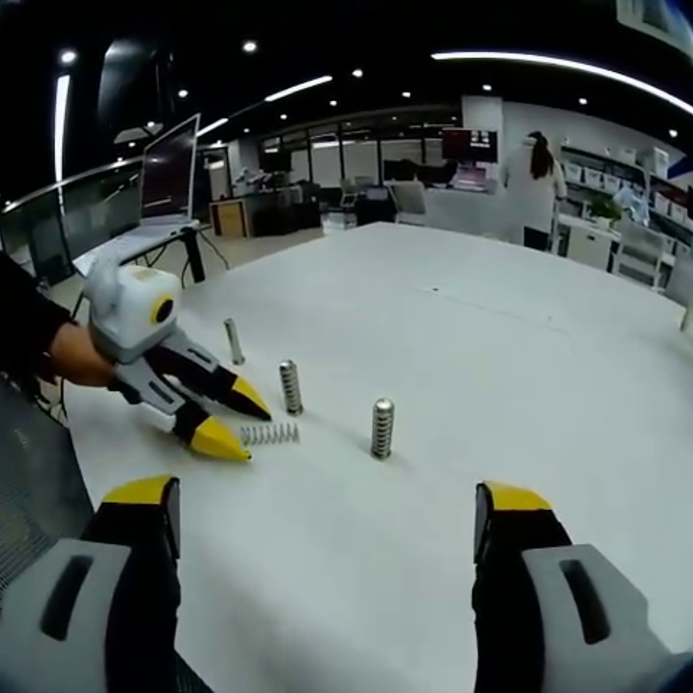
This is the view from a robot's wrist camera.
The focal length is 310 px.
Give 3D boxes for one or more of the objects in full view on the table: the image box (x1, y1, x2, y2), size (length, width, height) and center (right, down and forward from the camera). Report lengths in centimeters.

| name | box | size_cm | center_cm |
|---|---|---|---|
| metal spring | [371, 398, 394, 459] | [1.5, 0.8, 5.7] | [2.8, 6.7, 23.0] |

